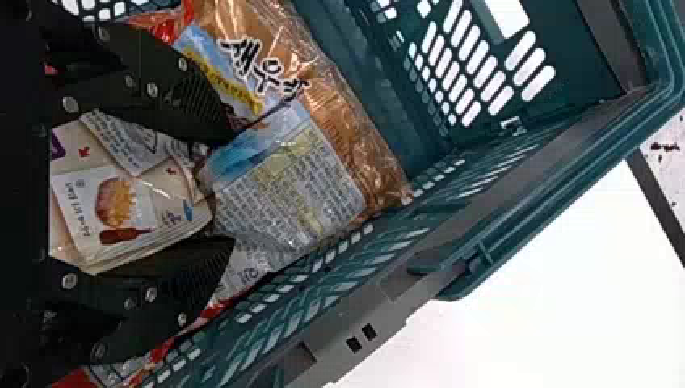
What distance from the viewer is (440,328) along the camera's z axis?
0.568 m

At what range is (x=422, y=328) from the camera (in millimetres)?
562
